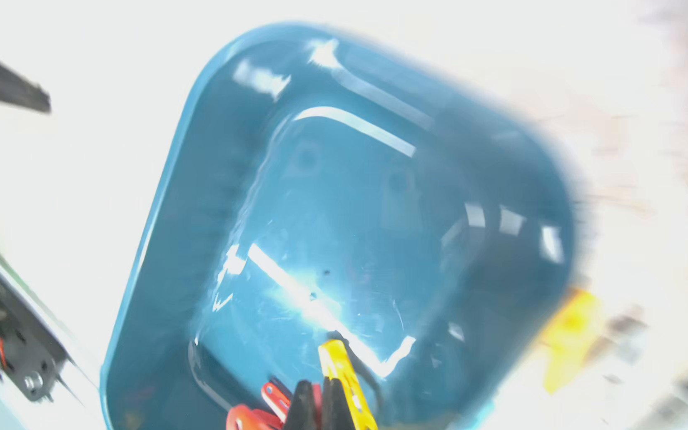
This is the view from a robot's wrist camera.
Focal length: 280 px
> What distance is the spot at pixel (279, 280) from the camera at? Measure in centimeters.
Close to 18.9 cm.
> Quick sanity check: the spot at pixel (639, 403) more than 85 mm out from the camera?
Yes
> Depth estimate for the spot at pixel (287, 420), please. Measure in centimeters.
I'd say 7.1 cm.
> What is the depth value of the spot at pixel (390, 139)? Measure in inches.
It's 6.4 in away.
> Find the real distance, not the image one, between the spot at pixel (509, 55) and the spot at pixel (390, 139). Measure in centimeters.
Approximately 6.8 cm.
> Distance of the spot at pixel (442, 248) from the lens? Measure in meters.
Looks like 0.165 m.
